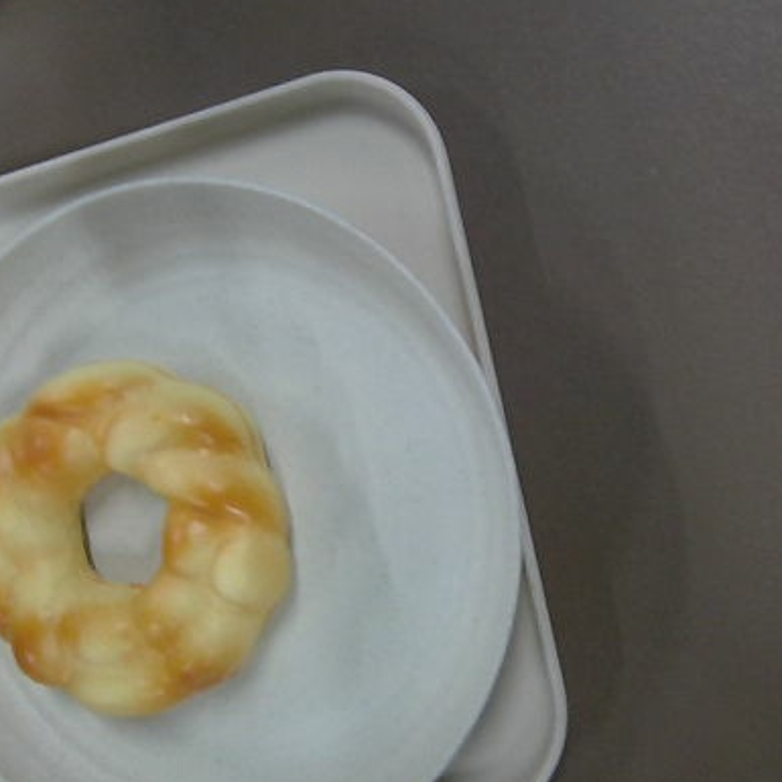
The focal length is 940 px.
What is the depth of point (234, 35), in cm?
30.0
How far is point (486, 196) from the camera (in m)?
0.28
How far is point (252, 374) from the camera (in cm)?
29.5
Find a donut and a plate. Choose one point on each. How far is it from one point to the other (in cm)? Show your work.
Donut: at (128, 648), depth ~ 27.7 cm
Plate: at (240, 289), depth ~ 29.6 cm
Difference across the image ~ 11.2 cm
Depth difference = 29.6 - 27.7 = 1.9 cm
Total distance = sqrt(difference across the image**2 + depth difference**2) = sqrt(11.2**2 + 1.9**2) = 11.4 cm
